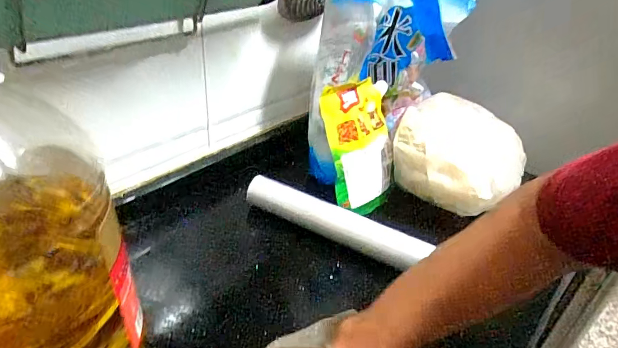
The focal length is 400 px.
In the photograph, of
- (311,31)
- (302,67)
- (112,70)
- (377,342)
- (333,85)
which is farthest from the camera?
(302,67)

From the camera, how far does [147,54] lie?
468mm

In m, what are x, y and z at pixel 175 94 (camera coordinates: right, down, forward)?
(-0.182, -0.108, 0.550)

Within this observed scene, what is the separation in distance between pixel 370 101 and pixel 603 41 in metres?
0.577

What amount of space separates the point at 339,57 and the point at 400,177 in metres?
0.209

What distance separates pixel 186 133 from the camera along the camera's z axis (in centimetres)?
60.4

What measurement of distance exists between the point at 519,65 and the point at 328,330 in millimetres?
676

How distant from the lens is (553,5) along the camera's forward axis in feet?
2.417

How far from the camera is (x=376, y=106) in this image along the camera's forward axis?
2.058ft

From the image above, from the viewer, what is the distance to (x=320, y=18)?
24.80 inches

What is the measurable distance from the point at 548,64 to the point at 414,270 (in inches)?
27.32

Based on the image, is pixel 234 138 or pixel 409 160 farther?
pixel 234 138

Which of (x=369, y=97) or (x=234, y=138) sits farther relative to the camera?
(x=234, y=138)

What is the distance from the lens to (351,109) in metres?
0.573

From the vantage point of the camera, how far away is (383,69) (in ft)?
2.254

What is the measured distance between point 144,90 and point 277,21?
0.214 m

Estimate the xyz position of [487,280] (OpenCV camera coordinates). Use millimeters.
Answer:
(155, 92, 351)

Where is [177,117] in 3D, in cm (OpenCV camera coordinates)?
(-18.8, -8.1, 58.0)

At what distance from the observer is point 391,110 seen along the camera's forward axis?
74.0 cm

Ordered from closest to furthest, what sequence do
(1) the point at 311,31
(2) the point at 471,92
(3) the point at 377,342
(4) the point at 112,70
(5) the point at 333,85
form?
1. (3) the point at 377,342
2. (4) the point at 112,70
3. (5) the point at 333,85
4. (1) the point at 311,31
5. (2) the point at 471,92

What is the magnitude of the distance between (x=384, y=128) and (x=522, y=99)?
45.3cm

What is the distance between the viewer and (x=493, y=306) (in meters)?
0.362

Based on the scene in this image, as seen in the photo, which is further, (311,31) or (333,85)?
(311,31)
